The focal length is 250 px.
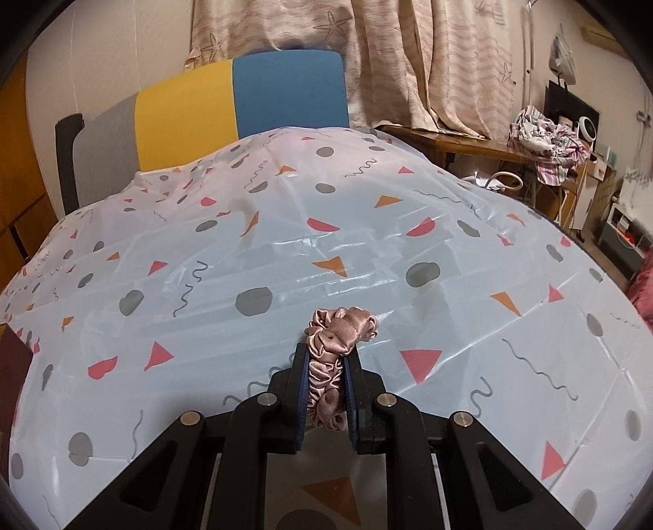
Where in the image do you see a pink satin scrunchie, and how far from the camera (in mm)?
[335,343], 109 mm

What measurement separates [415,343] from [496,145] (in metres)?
1.087

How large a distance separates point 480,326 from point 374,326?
93 millimetres

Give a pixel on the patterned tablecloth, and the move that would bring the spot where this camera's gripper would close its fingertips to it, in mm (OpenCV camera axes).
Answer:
(327, 253), offset (1, -66, 104)

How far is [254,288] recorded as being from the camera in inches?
8.03

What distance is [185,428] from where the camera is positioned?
5.8cm

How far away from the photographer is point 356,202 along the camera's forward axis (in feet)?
0.990

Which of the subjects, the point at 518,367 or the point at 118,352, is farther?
the point at 118,352

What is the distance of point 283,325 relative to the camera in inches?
6.95

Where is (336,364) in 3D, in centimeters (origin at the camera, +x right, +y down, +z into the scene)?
(0.5, 3.5, 10.7)

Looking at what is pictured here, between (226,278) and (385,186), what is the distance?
0.786 feet

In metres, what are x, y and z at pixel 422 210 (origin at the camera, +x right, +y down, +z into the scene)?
(0.114, -0.087, 0.270)

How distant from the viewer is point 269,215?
0.273 metres

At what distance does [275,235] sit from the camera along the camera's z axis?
250mm

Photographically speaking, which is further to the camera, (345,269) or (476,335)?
(345,269)

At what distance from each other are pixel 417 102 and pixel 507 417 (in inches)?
38.89

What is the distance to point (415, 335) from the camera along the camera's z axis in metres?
0.159

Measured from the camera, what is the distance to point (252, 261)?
0.749ft

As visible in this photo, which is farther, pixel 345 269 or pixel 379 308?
pixel 345 269
